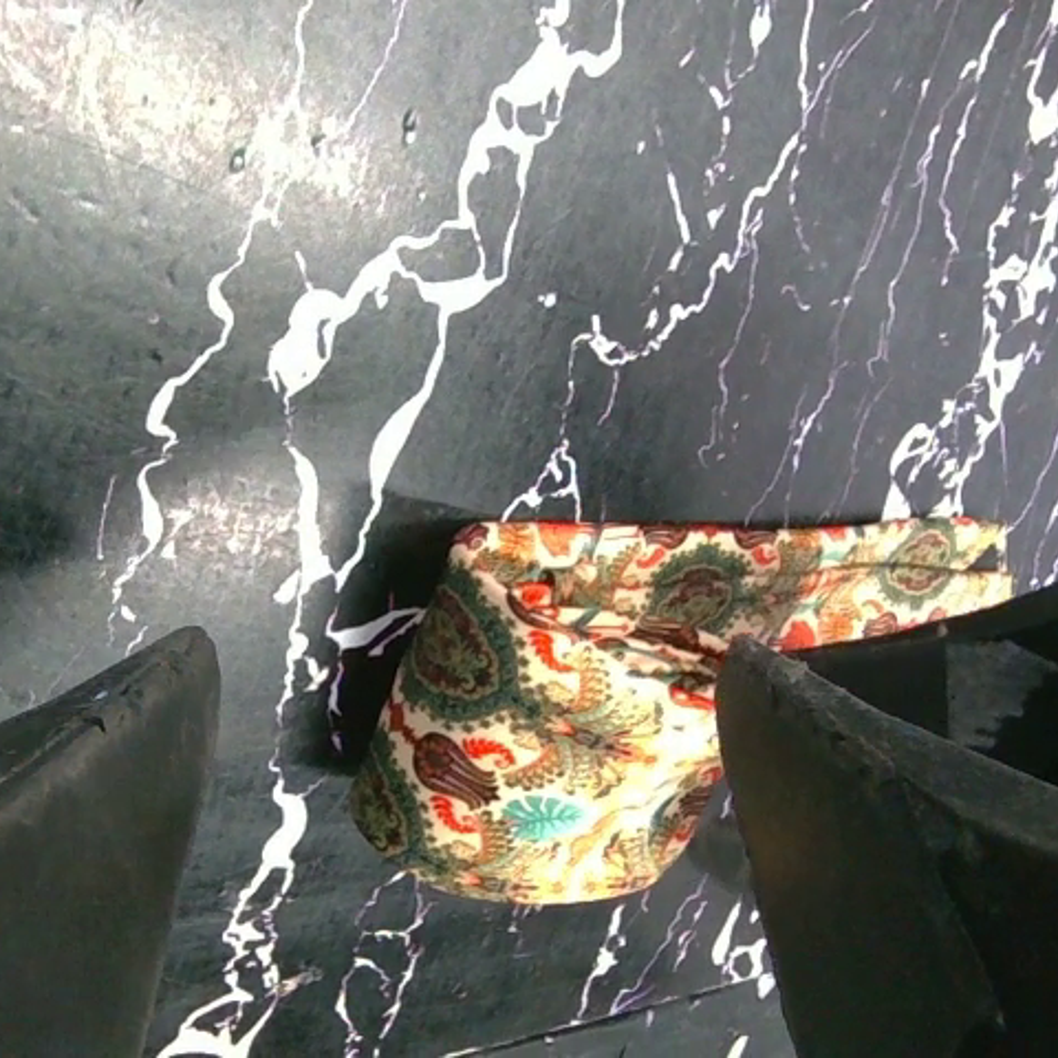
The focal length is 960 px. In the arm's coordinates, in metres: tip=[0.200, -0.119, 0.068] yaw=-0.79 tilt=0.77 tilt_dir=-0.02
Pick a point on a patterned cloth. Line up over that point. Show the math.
Patterned cloth: at (545, 765)
Where the gripper would land: (306, 542)
Offset right in the picture ≈ 0.030 m
Offset up in the picture ≈ -0.041 m
Picture right, in the arm's axes = (cos(yaw), sin(yaw)) = (cos(-0.79), sin(-0.79)) = (0.704, -0.710)
Picture up, in the arm's axes = (-sin(yaw), cos(yaw)) = (0.710, 0.704)
Move = offset right × picture right + offset up × picture up = 0.030 × (0.704, -0.710) + (-0.041) × (0.710, 0.704) = (-0.008, -0.050) m
Goal = tip + move = (0.200, -0.119) + (-0.008, -0.050) = (0.192, -0.169) m
Distance to move = √((-0.008)² + (-0.050)²) = 0.051 m
Lined up to begin with (within 0.02 m)? 0.051 ≥ 0.02, so no
